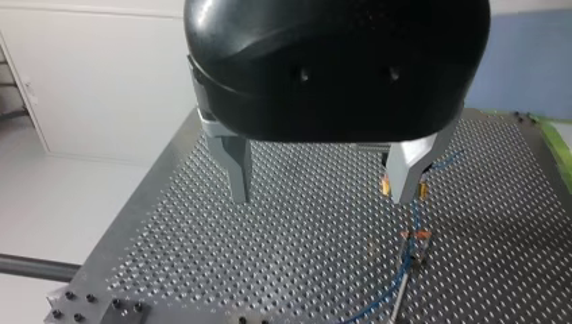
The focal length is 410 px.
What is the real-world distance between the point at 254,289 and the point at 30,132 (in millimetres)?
2079

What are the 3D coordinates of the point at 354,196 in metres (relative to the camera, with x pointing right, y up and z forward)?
(0.116, -0.040, 0.748)

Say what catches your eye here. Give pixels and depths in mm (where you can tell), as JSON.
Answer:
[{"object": "thin metal post", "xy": [401, 293], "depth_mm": 505}, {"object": "orange clip", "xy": [420, 234]}]

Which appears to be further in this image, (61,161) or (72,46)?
(61,161)

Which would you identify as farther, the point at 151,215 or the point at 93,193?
the point at 93,193

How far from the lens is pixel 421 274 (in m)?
0.608

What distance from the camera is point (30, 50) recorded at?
166.2 centimetres

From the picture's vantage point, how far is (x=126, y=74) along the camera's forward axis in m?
1.660

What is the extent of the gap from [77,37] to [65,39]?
57 millimetres

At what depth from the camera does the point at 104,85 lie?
1709 mm

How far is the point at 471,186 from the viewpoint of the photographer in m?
0.777

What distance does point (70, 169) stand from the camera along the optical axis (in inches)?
75.32

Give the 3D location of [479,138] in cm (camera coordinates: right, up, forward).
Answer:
(42.0, 8.1, 91.5)

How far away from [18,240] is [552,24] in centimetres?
184.8

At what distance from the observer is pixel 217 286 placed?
58.1cm

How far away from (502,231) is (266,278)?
400 mm

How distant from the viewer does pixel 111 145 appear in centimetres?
189.9

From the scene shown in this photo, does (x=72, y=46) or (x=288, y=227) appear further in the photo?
(x=72, y=46)
